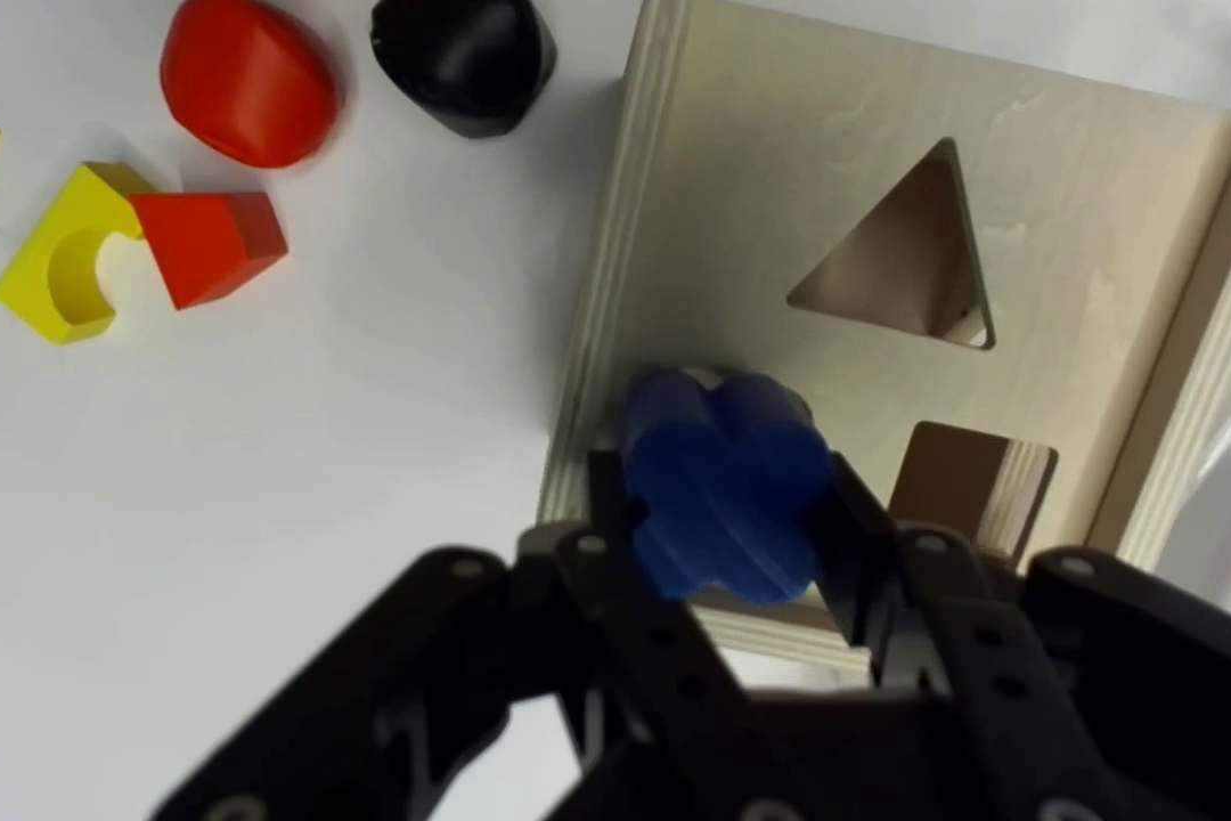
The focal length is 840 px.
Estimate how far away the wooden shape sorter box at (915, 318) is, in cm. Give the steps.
Physical size ≈ 14.2 cm
Edge pixels: (592, 251), (1225, 383)
Apparent size = √((1225 - 592)² + (383 - 251)²) = 647 px
Depth = focal length · physical size / apparent size = 840 · 14.2 / 647 = 18.4 cm
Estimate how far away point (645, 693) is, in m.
0.087
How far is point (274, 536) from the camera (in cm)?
34.7
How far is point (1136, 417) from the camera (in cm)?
19.2
